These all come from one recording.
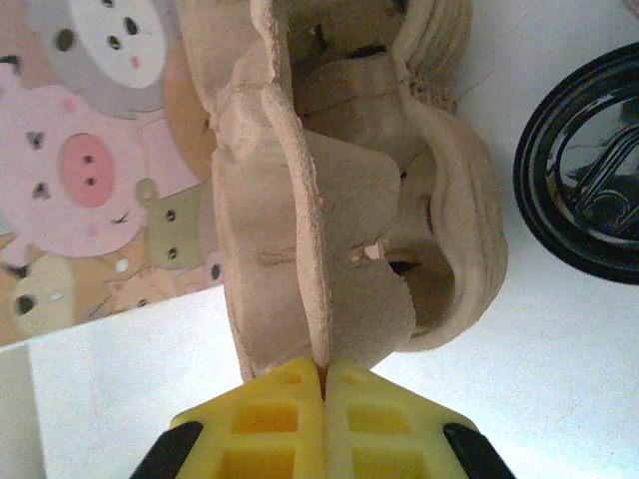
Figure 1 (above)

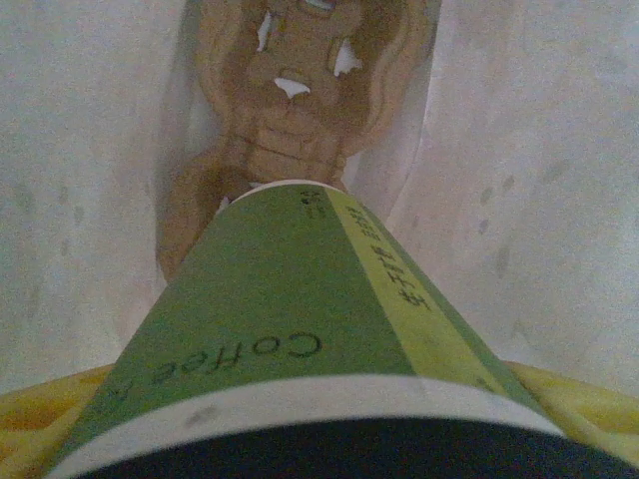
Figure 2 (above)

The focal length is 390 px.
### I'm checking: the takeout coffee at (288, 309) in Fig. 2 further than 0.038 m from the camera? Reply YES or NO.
YES

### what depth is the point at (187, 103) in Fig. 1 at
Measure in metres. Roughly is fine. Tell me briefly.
Maybe 0.18 m.

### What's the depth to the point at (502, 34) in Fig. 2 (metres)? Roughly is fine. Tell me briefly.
Looks like 0.24 m.

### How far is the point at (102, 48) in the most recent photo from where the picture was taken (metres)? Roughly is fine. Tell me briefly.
Approximately 0.22 m.

